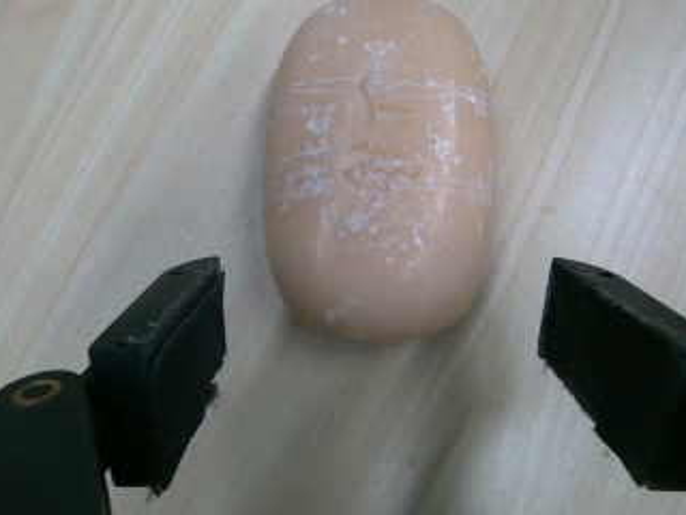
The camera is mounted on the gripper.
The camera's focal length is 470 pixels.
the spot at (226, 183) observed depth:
13.7 centimeters
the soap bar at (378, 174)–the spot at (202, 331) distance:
5.2 centimeters
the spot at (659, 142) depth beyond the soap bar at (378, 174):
2.7 centimeters
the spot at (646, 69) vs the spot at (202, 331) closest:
the spot at (202, 331)
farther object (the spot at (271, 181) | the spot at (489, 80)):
the spot at (489, 80)
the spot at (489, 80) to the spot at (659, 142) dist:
5.2 centimeters
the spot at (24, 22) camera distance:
14.6 centimeters
